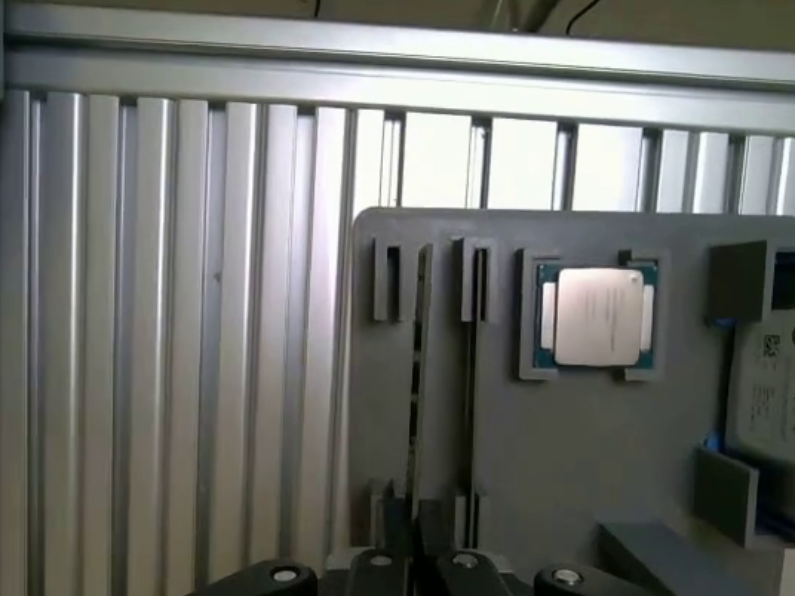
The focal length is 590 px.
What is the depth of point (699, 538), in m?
0.274
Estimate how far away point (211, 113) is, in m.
0.265
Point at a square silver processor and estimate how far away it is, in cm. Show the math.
Pixel: (601, 300)
Edges: (601, 269), (601, 365)
Size in pixels = 365 - 269 = 96 px
Real size ≈ 4.2 cm
Depth = focal length × real size / size in pixels = 590 × 4.2 / 96 = 25.8 cm
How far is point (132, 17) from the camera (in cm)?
25.5
